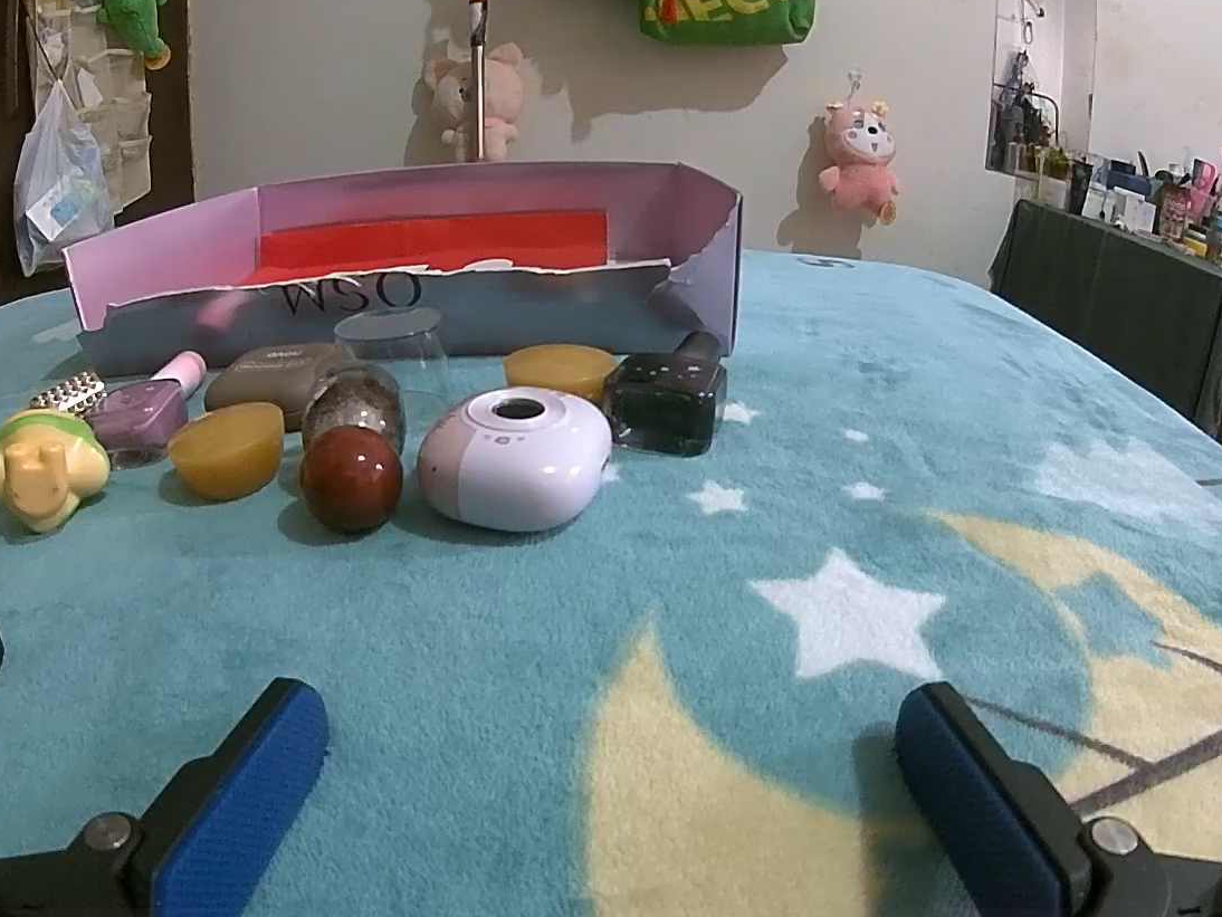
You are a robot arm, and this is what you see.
<question>Would swinging the camera right bring the red-brown ball closer to the middle of the image?</question>
<answer>no</answer>
<question>Would tapping the red-brown ball from the right move it closer to the middle of the image?</question>
<answer>no</answer>
